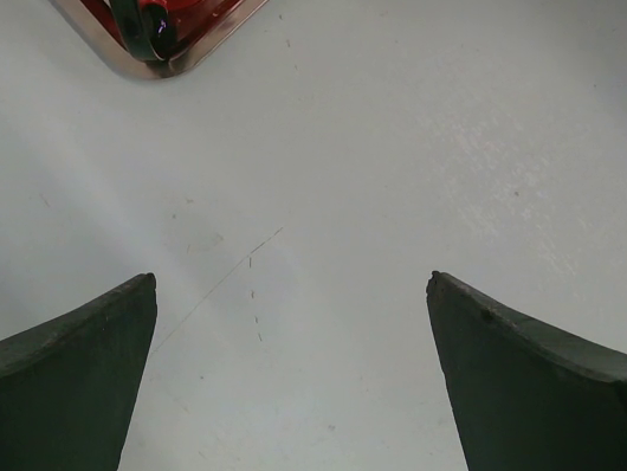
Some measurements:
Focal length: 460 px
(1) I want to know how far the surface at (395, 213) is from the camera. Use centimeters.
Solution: 27.4cm
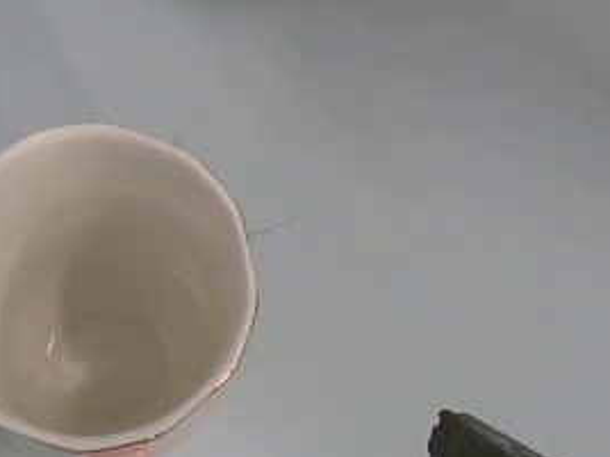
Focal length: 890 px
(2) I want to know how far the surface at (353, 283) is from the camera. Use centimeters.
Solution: 34.5cm
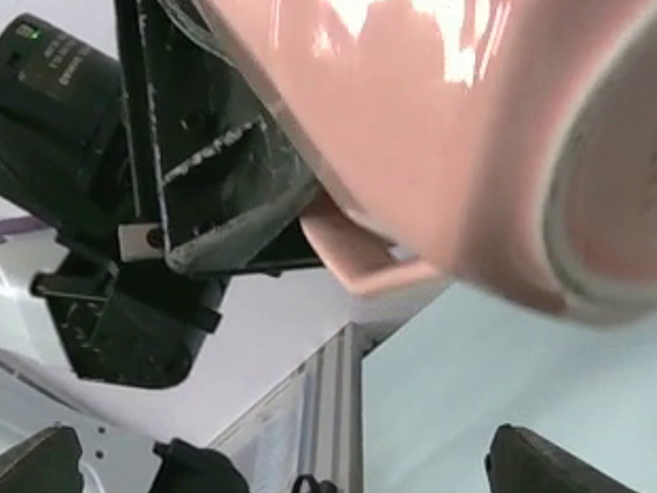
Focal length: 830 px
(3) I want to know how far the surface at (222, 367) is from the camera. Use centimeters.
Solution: 85.9cm
